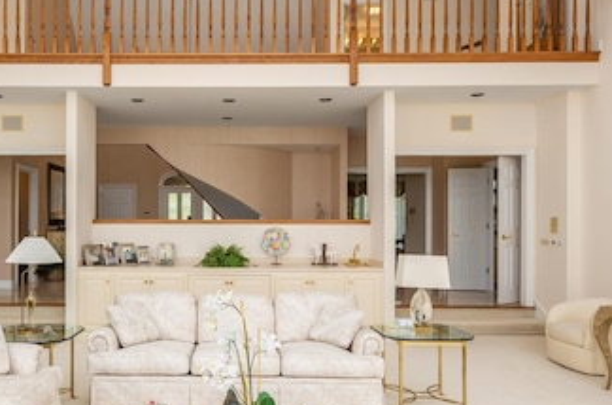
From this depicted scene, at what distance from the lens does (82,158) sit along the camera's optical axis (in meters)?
6.59

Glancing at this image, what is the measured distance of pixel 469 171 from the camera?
9.93m

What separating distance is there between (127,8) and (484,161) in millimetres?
6274

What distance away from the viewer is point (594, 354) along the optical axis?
5.51 m

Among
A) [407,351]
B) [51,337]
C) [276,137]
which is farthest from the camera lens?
[276,137]

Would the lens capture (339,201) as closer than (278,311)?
No

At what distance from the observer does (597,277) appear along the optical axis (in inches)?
269

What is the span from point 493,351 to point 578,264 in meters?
1.52

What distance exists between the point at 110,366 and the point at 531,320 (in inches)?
210

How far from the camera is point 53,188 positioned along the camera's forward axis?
10.8 m

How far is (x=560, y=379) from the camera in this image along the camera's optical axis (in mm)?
5373

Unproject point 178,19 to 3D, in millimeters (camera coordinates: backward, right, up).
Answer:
(-9748, -2129, 2976)

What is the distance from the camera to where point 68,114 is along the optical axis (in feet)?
21.1

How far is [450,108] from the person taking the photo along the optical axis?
7.67 m

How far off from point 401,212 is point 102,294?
660cm

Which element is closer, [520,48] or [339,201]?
[520,48]

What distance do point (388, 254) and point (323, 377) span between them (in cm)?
297

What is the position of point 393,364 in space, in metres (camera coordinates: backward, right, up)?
(-5.69, 0.81, -1.55)

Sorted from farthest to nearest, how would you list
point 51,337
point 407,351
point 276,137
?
1. point 276,137
2. point 407,351
3. point 51,337

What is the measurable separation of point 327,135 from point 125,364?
6.09 m

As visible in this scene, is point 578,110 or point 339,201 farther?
point 339,201

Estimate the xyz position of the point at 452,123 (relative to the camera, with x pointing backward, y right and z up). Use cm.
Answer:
(-768, 176, 94)

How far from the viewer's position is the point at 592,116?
6955 mm
